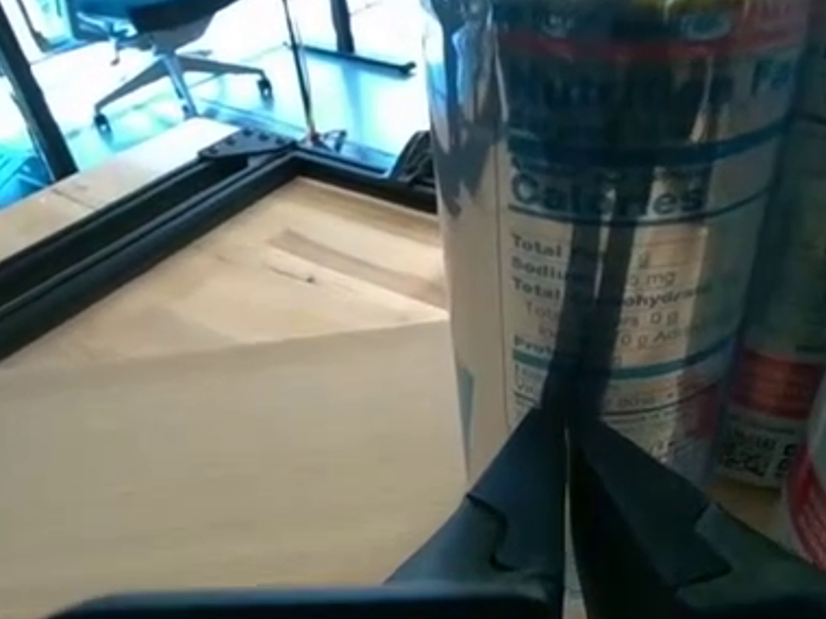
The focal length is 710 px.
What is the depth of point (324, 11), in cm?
334.7
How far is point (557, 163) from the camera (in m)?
0.094
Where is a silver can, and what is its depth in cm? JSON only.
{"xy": [618, 33], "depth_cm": 8.3}
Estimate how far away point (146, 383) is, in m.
0.213
